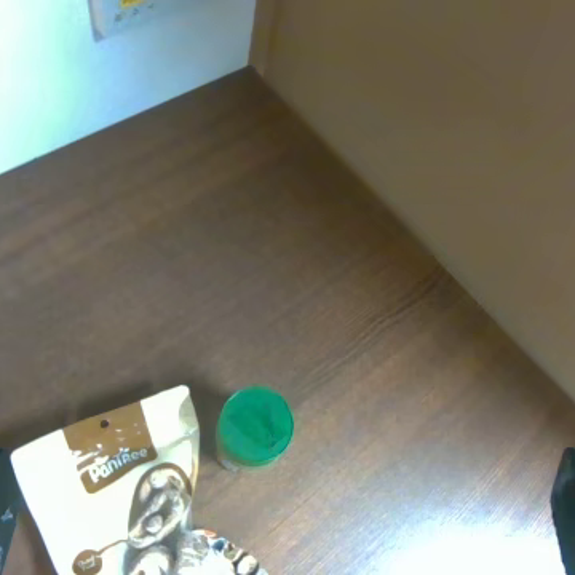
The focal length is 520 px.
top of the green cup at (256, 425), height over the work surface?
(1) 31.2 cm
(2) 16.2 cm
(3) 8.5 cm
(3)
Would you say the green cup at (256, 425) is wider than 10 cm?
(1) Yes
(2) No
(2)
